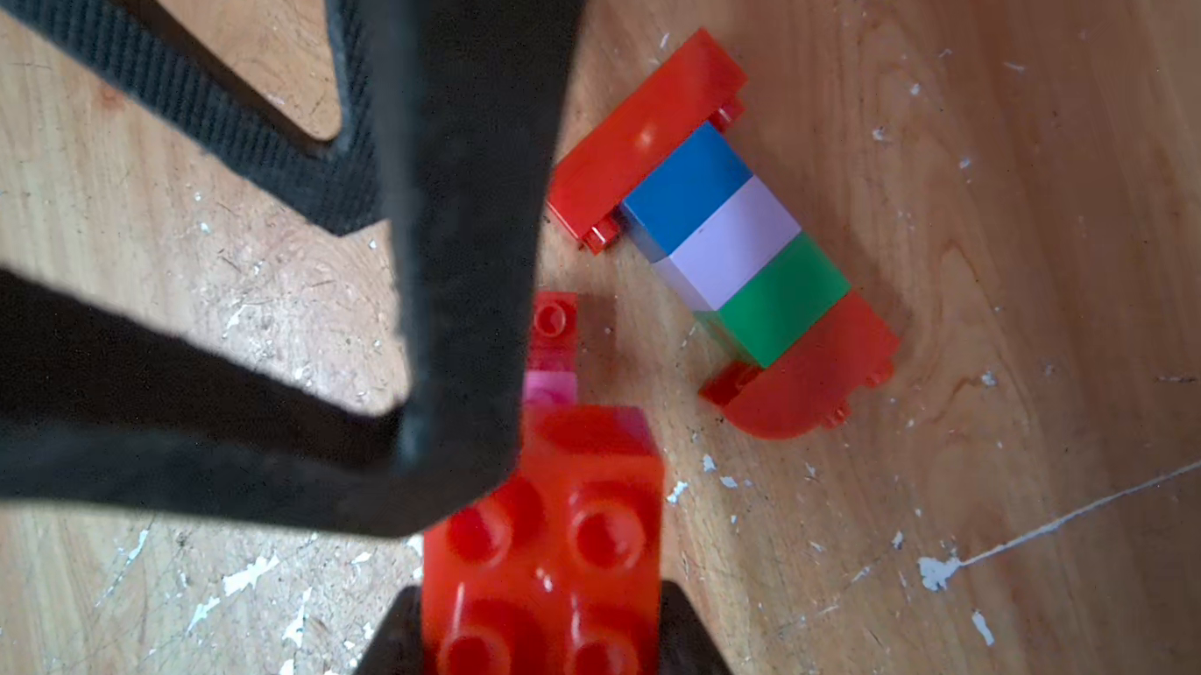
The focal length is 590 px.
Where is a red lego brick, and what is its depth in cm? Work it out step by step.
Position in the image: (542, 565)
Edge pixels: (423, 560), (658, 570)
Span in pixels = sqrt((658 - 423)^2 + (570 - 560)^2) = 235 px
Real span: about 2.9 cm
Depth = focal length * real span / span in pixels = 590 * 2.9 / 235 = 7.3 cm
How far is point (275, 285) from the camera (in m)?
0.203
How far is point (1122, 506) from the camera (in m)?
0.183
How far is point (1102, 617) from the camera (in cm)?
18.2
